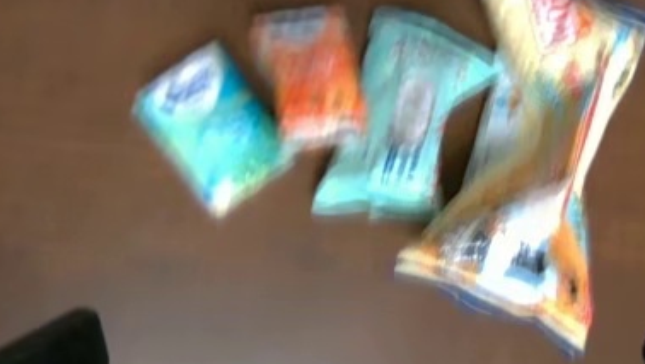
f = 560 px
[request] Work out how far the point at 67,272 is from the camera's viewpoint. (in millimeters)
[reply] 310 mm
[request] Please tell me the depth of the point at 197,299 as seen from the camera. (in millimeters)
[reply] 318 mm
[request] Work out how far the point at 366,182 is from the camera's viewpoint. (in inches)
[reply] 11.9 in
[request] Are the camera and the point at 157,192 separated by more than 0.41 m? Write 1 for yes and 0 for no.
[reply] 0
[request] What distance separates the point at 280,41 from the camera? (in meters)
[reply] 0.296 m
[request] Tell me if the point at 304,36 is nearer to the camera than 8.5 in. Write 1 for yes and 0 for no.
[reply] 0
